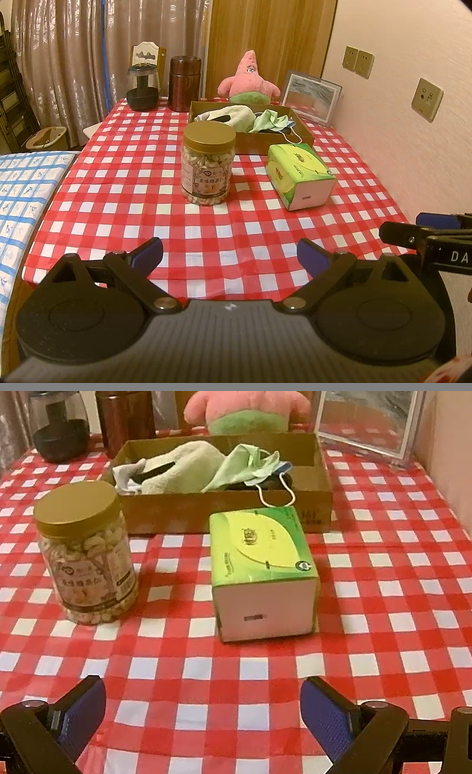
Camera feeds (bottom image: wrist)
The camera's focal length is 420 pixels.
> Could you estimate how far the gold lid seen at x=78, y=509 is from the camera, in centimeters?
39.7 cm
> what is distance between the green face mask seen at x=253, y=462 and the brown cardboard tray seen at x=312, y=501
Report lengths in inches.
4.1 in
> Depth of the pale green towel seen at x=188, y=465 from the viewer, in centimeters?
56.8 cm
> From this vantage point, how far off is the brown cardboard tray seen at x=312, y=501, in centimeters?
53.6 cm
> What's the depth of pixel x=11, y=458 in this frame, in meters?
1.857 m
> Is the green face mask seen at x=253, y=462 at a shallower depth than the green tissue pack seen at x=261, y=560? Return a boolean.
false
